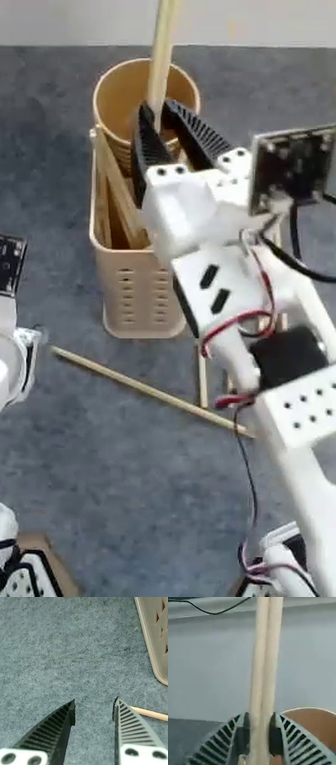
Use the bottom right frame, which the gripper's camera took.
[INFO] camera range to the spot at 244,653: 48.5cm
[INFO] the spot at 213,722 observed depth: 60.0cm
[INFO] range offset the spot at 292,639 behind the cup @ 325,731: 20.4cm
[INFO] farther item, the spot at 293,616 vs the spot at 329,722: the spot at 293,616
[INFO] distant one of the spot at 271,672, the spot at 229,612: the spot at 229,612
